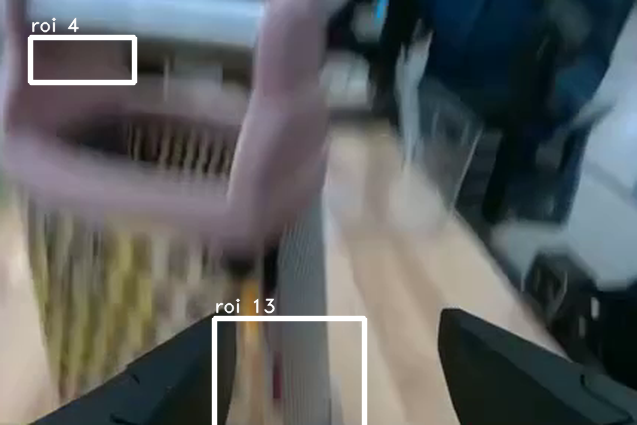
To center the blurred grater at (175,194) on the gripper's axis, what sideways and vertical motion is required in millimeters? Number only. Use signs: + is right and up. -47, 20
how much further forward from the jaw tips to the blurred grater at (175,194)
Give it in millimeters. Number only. 43
